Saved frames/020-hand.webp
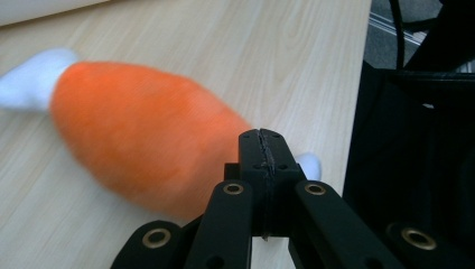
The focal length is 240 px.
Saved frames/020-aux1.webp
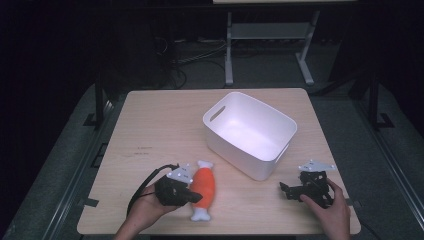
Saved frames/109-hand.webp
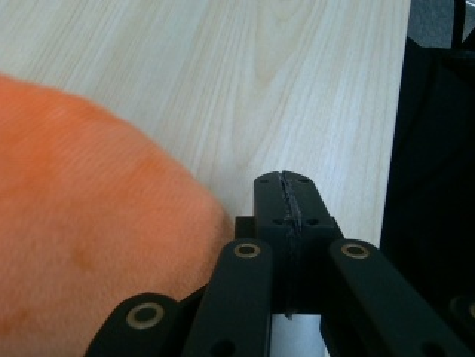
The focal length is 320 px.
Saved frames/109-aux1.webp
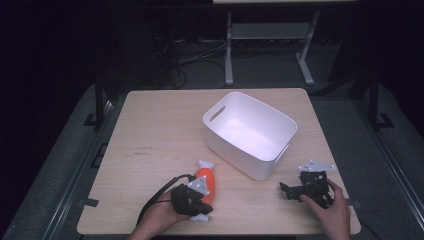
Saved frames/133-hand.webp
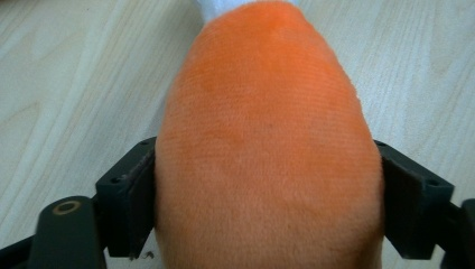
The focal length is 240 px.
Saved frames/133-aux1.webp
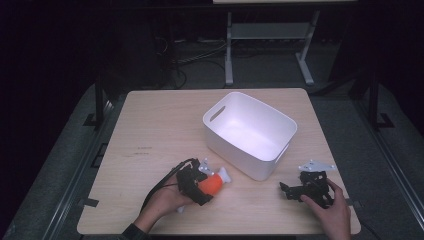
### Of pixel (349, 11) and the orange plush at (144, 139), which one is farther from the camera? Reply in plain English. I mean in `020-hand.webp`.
That's pixel (349, 11).

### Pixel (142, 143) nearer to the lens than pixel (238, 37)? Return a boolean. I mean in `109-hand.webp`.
true

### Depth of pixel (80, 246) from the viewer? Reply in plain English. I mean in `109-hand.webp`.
That's 0.113 m.

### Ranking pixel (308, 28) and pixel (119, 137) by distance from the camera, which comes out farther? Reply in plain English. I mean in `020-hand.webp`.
Probably pixel (308, 28).

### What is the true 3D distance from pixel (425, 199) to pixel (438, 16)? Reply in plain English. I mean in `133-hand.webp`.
About 0.112 m, straight-line.

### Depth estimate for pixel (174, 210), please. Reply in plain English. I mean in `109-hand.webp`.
0.120 m, roughly.

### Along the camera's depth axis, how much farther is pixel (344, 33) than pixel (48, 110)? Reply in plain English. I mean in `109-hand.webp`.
The gap is 0.040 m.

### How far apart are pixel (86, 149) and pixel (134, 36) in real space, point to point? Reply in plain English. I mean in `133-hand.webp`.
Best guess: 0.059 m.

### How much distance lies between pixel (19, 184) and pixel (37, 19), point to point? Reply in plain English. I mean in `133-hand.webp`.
Straight line: 0.081 m.

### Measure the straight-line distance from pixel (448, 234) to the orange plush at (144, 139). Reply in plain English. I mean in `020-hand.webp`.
Roughly 0.285 m.

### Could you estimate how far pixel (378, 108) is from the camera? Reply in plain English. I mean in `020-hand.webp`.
0.322 m, roughly.

